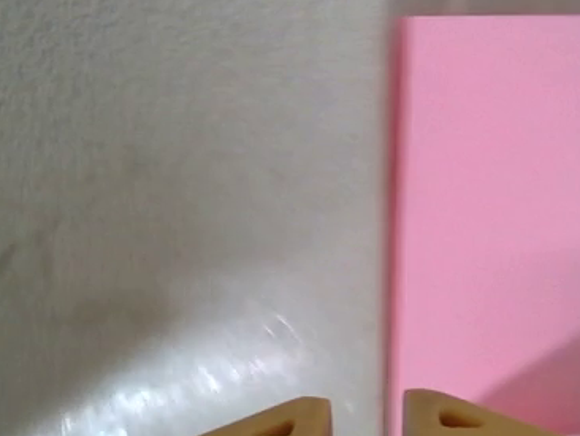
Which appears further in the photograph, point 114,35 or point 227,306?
point 227,306

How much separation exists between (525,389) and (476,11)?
0.360 ft

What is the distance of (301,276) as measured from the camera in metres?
0.119

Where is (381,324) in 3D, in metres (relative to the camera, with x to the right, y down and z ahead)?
(0.020, 0.023, 0.135)

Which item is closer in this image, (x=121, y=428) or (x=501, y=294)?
(x=121, y=428)

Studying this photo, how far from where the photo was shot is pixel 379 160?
0.122 metres

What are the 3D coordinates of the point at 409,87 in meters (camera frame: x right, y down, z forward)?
(0.024, -0.026, 0.121)

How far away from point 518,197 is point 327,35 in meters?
0.071

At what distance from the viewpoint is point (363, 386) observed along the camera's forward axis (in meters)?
0.137

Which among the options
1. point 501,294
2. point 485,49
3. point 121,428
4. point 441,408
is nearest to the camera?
point 441,408

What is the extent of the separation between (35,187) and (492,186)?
3.90 inches

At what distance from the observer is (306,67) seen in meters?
0.108

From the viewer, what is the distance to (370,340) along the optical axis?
0.134 metres

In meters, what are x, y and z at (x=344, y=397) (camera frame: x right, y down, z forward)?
(0.012, 0.039, 0.134)

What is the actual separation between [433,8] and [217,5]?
0.047 meters

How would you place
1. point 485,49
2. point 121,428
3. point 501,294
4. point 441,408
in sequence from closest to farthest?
1. point 441,408
2. point 121,428
3. point 485,49
4. point 501,294

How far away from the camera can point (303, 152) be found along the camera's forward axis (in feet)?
0.367

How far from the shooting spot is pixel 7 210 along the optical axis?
0.291 ft

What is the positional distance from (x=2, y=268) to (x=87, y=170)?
0.058 feet

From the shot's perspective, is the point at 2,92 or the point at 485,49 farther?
the point at 485,49

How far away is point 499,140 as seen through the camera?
0.140 meters

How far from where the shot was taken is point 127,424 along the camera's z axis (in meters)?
0.108

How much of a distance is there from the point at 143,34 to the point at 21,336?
47mm
